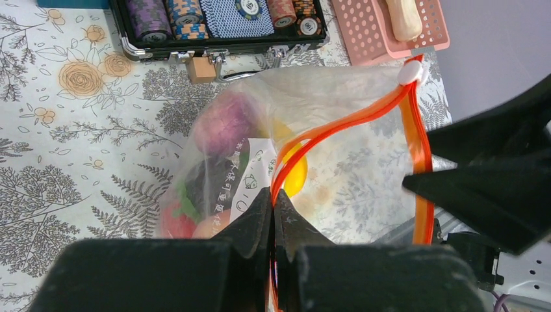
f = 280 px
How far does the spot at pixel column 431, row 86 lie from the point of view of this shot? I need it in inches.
25.4 in

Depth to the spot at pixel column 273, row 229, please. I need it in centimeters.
9.9 cm

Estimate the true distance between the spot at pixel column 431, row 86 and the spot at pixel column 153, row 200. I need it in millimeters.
634 mm

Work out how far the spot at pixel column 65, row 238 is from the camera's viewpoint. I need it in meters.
0.278 m

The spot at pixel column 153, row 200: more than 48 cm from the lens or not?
No

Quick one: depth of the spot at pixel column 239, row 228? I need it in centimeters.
8.9 cm

